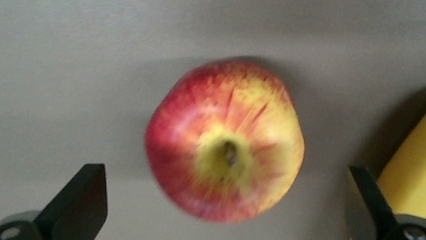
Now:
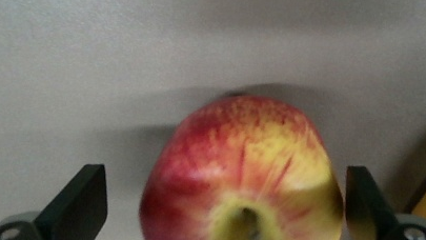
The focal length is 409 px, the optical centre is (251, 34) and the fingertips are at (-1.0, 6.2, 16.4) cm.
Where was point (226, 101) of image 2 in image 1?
[222, 62]
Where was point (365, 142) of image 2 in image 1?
[346, 111]
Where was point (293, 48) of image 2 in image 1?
[282, 38]
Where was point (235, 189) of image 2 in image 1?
[222, 120]
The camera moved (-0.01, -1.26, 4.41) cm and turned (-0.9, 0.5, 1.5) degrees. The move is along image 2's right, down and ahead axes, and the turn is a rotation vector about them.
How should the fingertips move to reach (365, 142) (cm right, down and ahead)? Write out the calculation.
Match in image 1: (346, 111)
Lens distortion: small
Without the rotation = (346, 111) rotated by (0.9, -0.5, -1.5) degrees = (344, 102)
Disparity in y = 102 - 142 = -40 px
Pixels from centre = 102 - 34 = 68 px
Depth = (focal length * move down - pixels from centre * move ahead) / disparity = (409 * (-1.26) - 68 * 4.41) / (-40) = (-515.34 - 299.88) / (-40) = -815.22 / (-40) = 20.4 cm
Right of the camera = (x - centre x) * depth / focal length = (365 - 251) * 20.4 / 409 = 5.7 cm
Down from the camera = (y - centre y) * depth / focal length = (142 - 34) * 20.4 / 409 = 5.4 cm
Offset = (right, down, depth) - fingertips = (5.7, 5.4, 20.4) - (-1.0, 6.2, 16.4) = (6.7, -0.8, 4.0) cm
Would closing now pinch that exact spot? no
